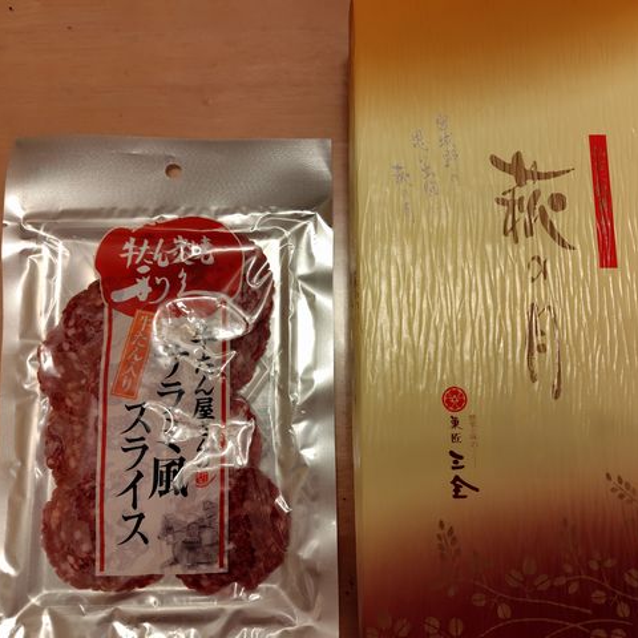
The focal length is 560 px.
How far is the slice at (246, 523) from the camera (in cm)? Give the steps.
Edge pixels: (263, 472), (201, 594)
Physical size ≈ 5.9 cm
Apparent size = √((263 − 201)² + (594 − 472)²) = 137 px
Depth = focal length × physical size / apparent size = 560 × 5.9 / 137 = 24.1 cm
